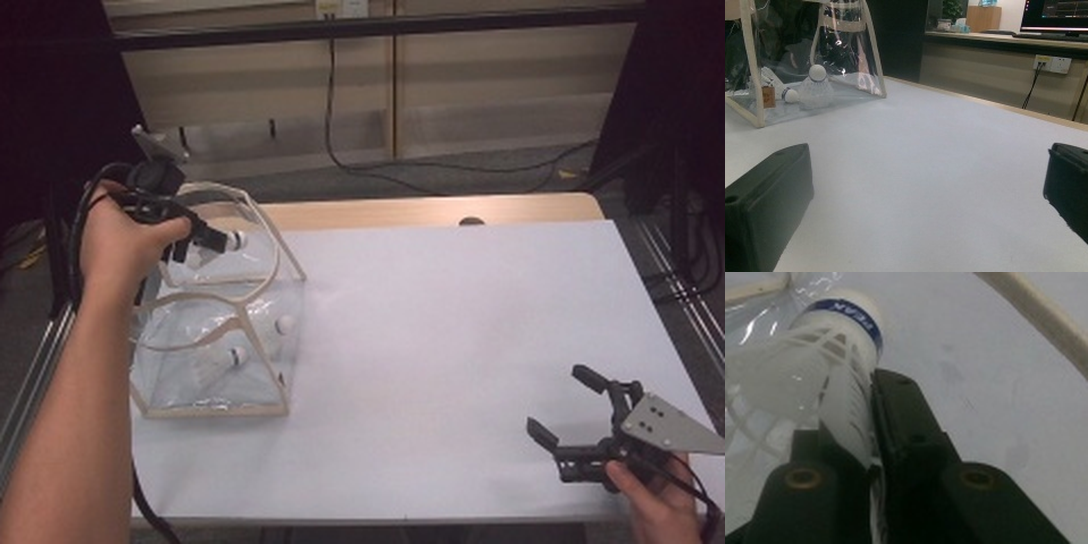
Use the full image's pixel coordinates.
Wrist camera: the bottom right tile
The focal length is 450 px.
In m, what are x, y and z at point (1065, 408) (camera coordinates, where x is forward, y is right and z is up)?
(0.405, 0.129, 0.001)

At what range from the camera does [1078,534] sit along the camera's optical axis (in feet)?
1.273

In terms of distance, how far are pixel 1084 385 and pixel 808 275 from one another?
9.96 inches

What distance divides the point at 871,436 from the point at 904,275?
0.288 meters

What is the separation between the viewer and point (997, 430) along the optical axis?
373 millimetres

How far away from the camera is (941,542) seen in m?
0.076

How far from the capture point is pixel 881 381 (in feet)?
0.376

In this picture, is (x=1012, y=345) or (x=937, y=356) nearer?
(x=937, y=356)

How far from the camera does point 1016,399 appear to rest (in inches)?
15.17

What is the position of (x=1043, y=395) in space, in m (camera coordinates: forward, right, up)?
(0.398, 0.109, 0.011)

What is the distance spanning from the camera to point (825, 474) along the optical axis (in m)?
0.075

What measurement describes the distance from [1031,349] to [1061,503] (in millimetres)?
125

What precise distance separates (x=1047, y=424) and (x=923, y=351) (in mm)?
121

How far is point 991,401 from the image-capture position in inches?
14.76

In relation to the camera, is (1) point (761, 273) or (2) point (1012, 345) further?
(2) point (1012, 345)

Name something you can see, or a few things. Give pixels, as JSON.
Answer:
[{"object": "shuttlecock", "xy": [838, 353]}]

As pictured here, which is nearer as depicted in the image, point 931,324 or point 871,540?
point 871,540

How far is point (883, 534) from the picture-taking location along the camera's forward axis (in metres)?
0.087
